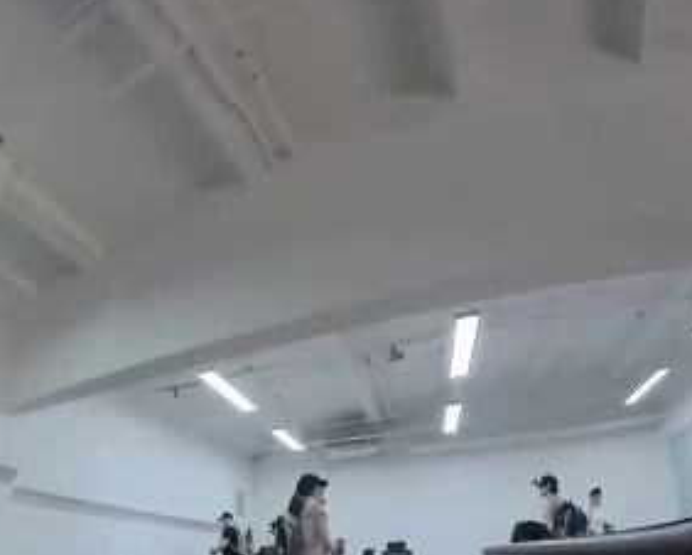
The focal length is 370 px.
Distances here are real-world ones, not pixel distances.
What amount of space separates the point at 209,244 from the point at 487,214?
69.88 inches

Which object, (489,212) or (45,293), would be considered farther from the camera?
(45,293)

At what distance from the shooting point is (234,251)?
2.552m

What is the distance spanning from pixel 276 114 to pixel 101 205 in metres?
1.623

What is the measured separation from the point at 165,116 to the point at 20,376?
2613mm

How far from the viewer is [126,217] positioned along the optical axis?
3.026m

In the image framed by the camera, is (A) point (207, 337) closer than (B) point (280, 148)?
Yes

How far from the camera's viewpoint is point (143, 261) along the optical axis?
2.785 m

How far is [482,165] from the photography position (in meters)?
2.482

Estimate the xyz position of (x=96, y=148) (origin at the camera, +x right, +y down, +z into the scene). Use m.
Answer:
(-1.752, -1.121, 2.525)

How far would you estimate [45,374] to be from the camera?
7.846 feet

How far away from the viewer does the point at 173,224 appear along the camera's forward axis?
115.52 inches

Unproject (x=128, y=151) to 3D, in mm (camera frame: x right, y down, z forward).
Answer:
(-1540, -1076, 2640)

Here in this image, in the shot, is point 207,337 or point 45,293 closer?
point 207,337

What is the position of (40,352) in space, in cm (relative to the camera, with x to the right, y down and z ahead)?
(-268.4, 48.9, 257.1)

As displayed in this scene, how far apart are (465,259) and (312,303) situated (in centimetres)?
83.6

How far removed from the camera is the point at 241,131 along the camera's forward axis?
267.3 centimetres

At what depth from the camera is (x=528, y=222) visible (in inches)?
85.84

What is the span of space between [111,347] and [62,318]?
91.0 cm

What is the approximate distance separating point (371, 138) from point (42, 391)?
3.233 m

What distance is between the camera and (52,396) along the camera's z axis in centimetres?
232.9
